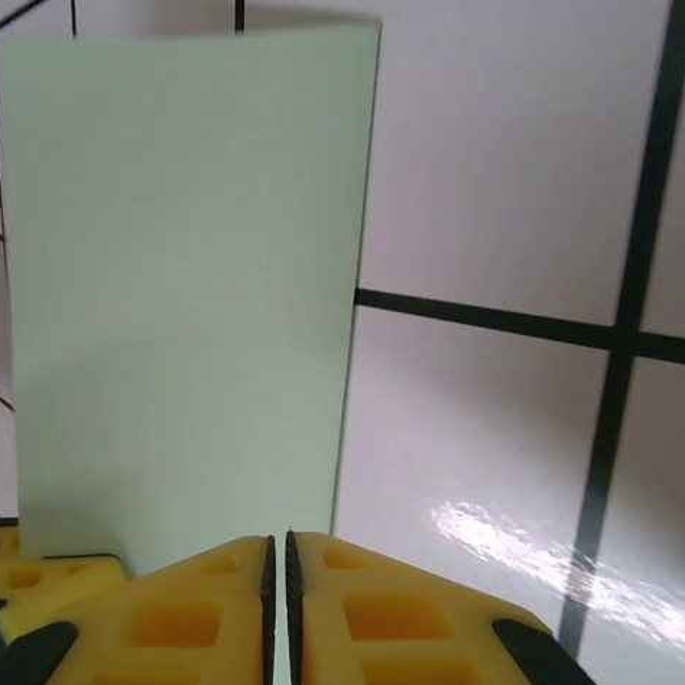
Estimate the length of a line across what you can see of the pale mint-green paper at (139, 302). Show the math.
Actual size ≈ 8.9 cm
Opposite edges: (12, 307), (352, 294)
Size in the image = √((352 - 12)² + (307 - 294)²) = 340 px
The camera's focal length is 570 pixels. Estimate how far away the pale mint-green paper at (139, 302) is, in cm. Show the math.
Depth = focal length · actual size / size in the image = 570 · 8.9 / 340 = 14.9 cm
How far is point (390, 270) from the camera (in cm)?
12.3
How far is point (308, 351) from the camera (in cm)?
14.4
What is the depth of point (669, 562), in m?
0.091
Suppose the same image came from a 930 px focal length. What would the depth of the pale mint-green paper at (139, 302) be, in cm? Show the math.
Depth = focal length · actual size / size in the image = 930 · 8.9 / 340 = 24.3 cm
